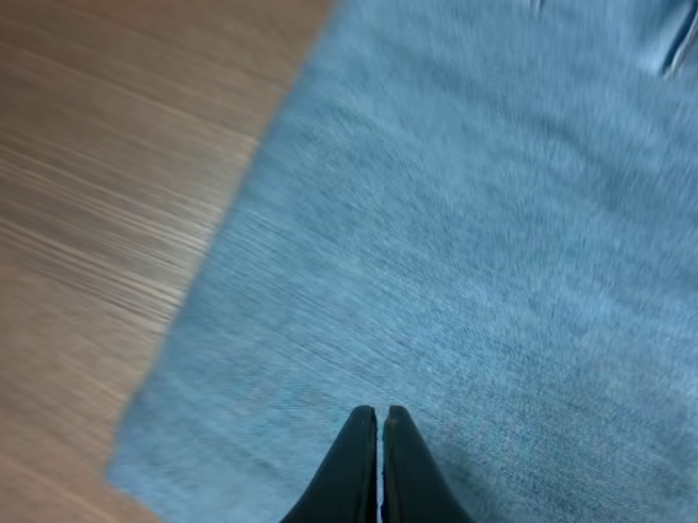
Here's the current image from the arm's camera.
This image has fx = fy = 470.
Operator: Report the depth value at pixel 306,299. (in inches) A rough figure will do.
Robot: 6 in.
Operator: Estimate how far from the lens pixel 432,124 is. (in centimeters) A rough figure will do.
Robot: 16 cm.
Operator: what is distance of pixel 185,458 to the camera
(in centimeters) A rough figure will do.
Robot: 15 cm.
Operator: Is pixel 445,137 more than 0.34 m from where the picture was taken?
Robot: Nope.
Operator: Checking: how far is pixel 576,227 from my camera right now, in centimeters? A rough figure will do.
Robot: 15 cm.
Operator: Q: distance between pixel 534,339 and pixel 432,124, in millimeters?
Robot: 79 mm.
